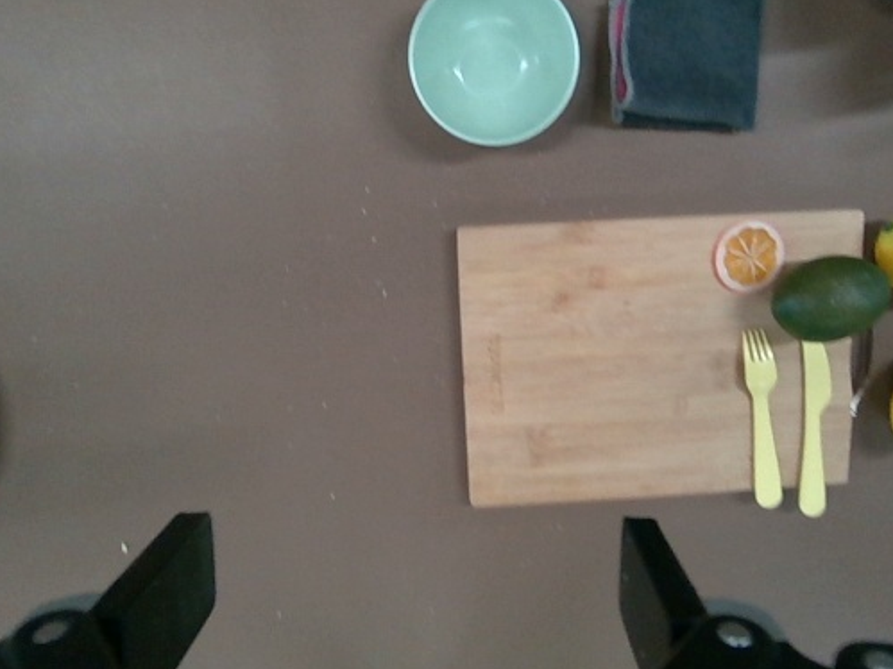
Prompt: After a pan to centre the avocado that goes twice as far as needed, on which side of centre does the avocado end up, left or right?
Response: left

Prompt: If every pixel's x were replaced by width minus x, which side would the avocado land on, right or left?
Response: left

